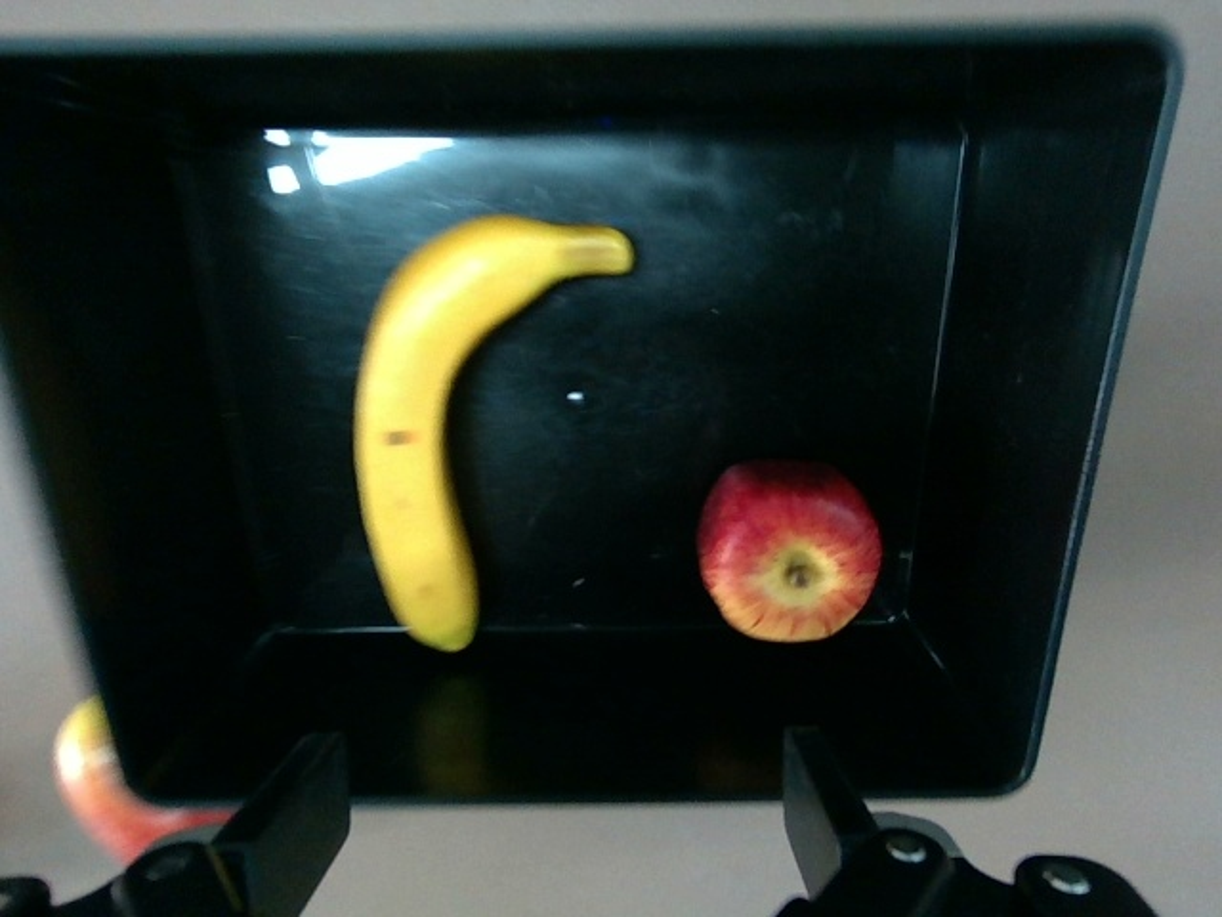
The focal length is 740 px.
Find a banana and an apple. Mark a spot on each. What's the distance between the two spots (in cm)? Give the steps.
Banana: at (485, 268), depth ≈ 26.2 cm
Apple: at (787, 539), depth ≈ 26.7 cm
Gap across the image ≈ 14.5 cm
Depth gap = 26.7 − 26.2 = 0.5 cm
Straight-line distance = √(gap across the image² + depth gap²) = √(14.5² + 0.5²) = 14.5 cm
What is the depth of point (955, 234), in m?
0.291
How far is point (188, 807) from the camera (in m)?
0.263
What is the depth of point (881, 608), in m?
0.346
